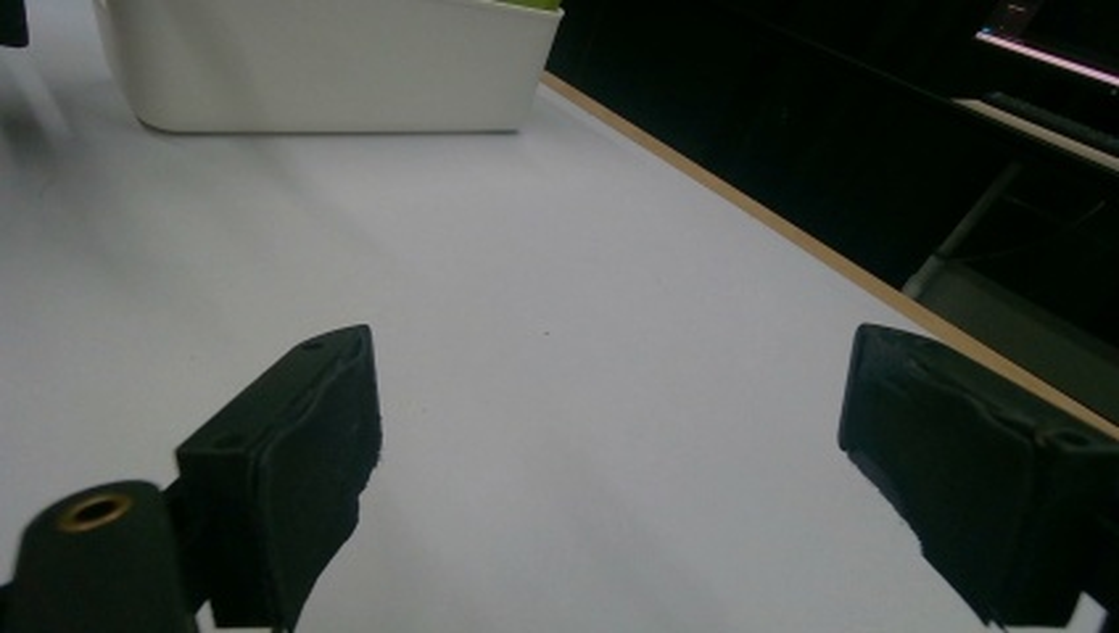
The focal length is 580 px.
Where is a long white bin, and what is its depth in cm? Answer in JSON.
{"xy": [228, 64], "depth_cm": 30.5}
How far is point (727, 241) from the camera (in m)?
0.423
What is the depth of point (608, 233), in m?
0.376
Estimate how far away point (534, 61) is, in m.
0.422
